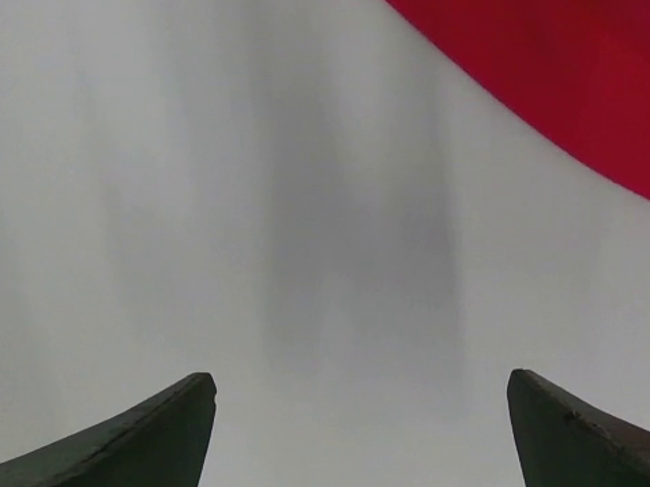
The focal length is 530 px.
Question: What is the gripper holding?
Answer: Nothing; it's open and empty.

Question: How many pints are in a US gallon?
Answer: There are eight pints in a US gallon.

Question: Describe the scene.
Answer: Two dark gripper fingers reach in from the bottom corners over a pale, smooth surface with soft grey reflections. Something plain red with a curved edge fills the top right corner.

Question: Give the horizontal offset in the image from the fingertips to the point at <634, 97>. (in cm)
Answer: right: 9.5 centimetres

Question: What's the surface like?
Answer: Smooth, whitish-grey and slightly shiny.

